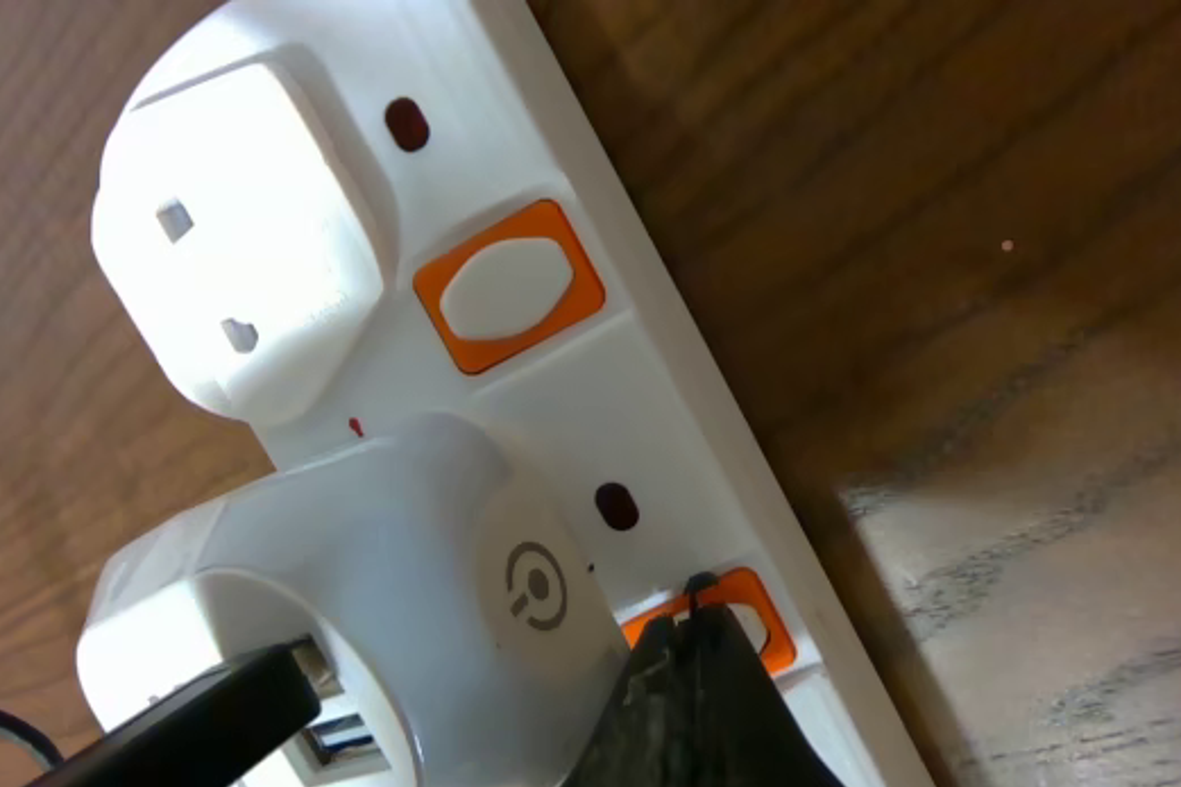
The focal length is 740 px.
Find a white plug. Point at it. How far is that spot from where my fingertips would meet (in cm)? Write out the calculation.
Where the fingertips would meet: pixel (658, 674), depth ≈ 9.5 cm
White plug: pixel (230, 237), depth ≈ 9.8 cm
Forward = object depth - fingertip depth = 9.8 - 9.5 = 0.3 cm
Right of the fingertips ≈ -5.7 cm
Down from the fingertips ≈ -5.7 cm
Straight-line distance = √(forward² + right² + down²) = √(0.3² + (-5.7)² + (-5.7)²) = 8.1 cm
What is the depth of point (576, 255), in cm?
9.4
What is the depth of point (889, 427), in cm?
10.5
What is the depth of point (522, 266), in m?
0.094
